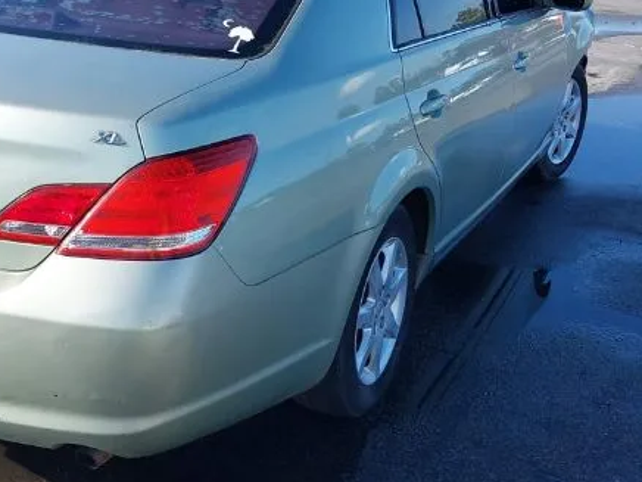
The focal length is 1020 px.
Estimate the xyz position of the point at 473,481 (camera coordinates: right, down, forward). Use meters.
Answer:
(0.48, 0.77, 3.33)

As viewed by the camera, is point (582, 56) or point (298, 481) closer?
point (298, 481)

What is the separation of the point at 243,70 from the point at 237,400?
884mm

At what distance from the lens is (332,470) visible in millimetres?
3304

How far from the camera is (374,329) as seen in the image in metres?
3.55

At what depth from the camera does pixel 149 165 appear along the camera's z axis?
7.78ft

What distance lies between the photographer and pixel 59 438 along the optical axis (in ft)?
8.23

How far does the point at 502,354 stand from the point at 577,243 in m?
1.59

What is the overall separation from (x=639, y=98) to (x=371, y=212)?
23.6 ft

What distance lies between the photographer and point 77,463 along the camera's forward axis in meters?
3.19

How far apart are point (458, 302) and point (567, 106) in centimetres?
239

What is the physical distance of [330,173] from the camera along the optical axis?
2902mm

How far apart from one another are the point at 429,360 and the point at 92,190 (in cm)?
211

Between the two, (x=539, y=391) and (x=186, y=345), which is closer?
(x=186, y=345)

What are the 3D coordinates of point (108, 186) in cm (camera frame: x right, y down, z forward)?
(-50, -13, 237)

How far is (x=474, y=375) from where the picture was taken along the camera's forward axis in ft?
13.3

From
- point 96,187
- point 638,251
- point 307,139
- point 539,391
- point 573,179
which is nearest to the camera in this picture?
point 96,187

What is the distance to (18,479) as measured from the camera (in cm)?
311

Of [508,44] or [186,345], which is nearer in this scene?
[186,345]

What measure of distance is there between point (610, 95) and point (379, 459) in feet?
23.2

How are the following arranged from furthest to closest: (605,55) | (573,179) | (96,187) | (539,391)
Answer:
(605,55) → (573,179) → (539,391) → (96,187)

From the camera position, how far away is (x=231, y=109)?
8.43ft

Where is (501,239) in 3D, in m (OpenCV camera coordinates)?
(0.96, -0.01, 5.62)
